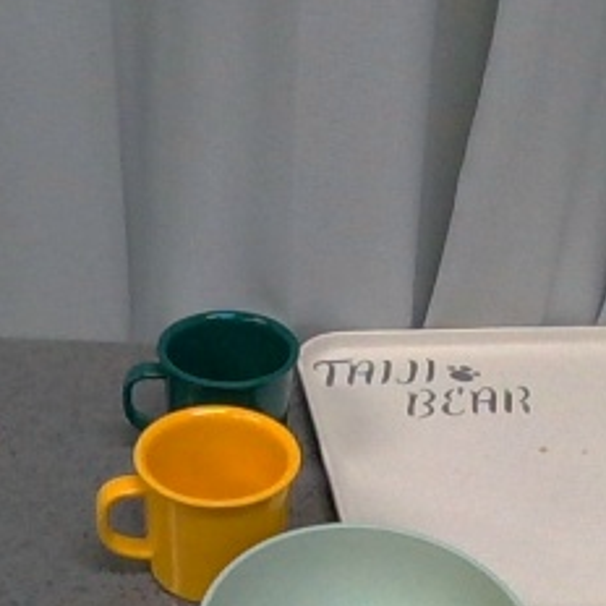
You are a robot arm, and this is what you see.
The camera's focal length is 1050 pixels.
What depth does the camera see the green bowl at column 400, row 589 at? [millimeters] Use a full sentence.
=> The camera sees the green bowl at column 400, row 589 at a depth of 458 mm.
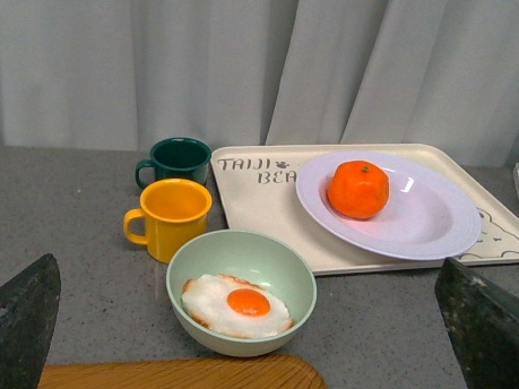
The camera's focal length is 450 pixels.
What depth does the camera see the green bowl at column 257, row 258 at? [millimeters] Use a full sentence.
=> The camera sees the green bowl at column 257, row 258 at a depth of 458 mm.
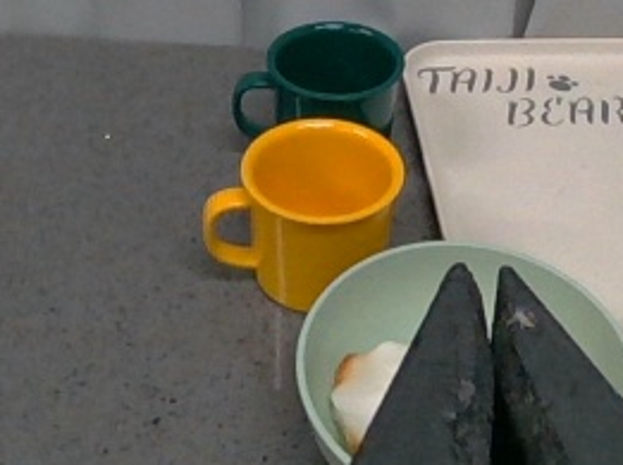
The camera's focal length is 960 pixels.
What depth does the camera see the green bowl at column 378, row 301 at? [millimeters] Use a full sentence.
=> The camera sees the green bowl at column 378, row 301 at a depth of 418 mm.
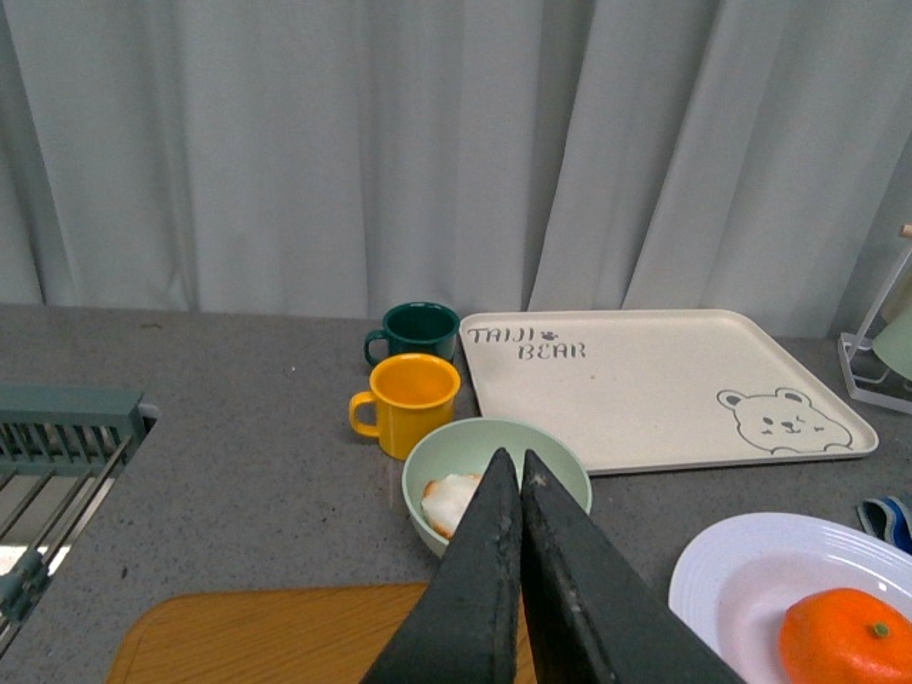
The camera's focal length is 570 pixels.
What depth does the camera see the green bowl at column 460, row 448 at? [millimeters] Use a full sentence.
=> The camera sees the green bowl at column 460, row 448 at a depth of 455 mm.
